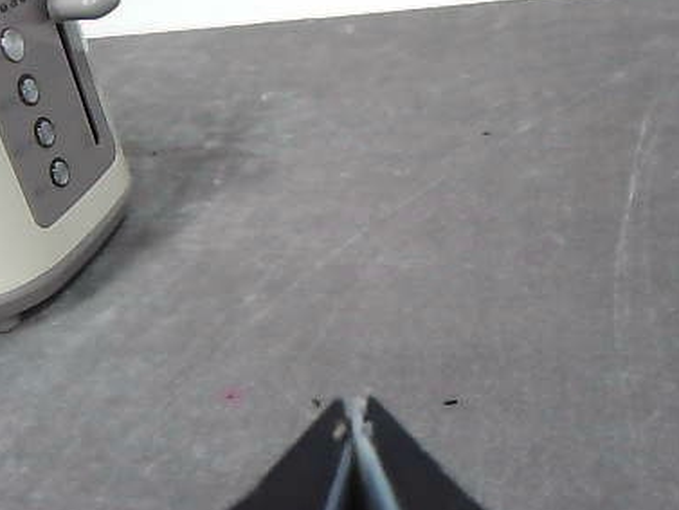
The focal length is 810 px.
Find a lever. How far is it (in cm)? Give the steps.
Position in the image: (74, 2)
Opposite edges: (47, 2), (117, 2)
Span in pixels = 117 - 47 = 70 px
True span ≈ 3.1 cm
Depth = focal length * true span / span in pixels = 810 * 3.1 / 70 = 35.9 cm
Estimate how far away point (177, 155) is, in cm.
54.3
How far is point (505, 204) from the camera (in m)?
0.425
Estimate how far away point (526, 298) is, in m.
0.354
